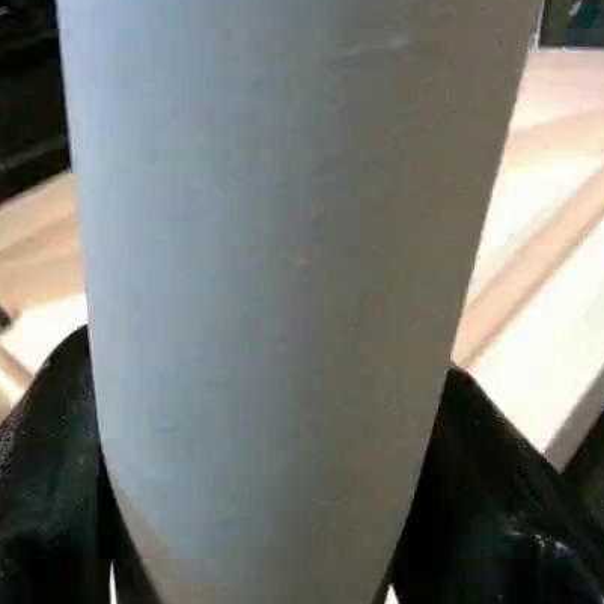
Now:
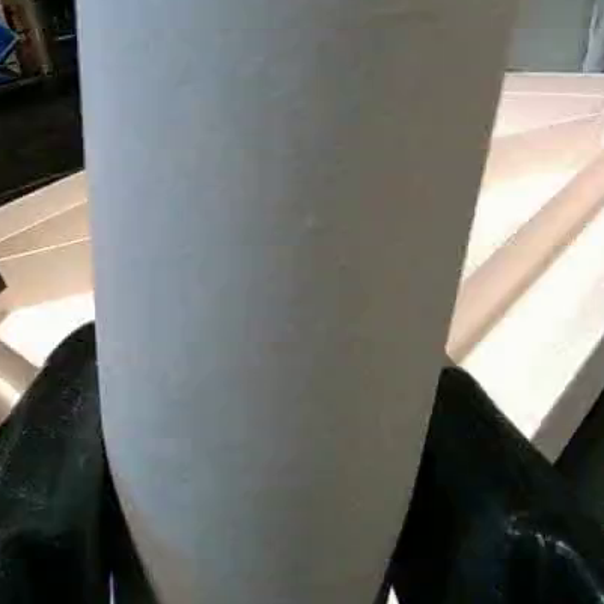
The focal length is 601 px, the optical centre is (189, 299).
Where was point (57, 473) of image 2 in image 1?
on the gripper
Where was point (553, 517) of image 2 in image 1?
on the gripper
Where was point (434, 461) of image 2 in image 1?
on the gripper
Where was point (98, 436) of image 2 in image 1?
on the gripper
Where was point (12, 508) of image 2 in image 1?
on the gripper
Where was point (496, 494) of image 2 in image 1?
on the gripper
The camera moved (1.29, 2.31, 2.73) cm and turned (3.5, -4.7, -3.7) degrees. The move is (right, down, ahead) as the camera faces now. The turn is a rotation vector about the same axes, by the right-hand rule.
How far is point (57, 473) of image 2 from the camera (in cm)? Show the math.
Match in image 1: it moves with the camera, so can't triangulate
Depth by eye ≈ 6.5 cm
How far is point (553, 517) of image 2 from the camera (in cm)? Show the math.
Match in image 1: it moves with the camera, so can't triangulate
Depth by eye ≈ 5.9 cm
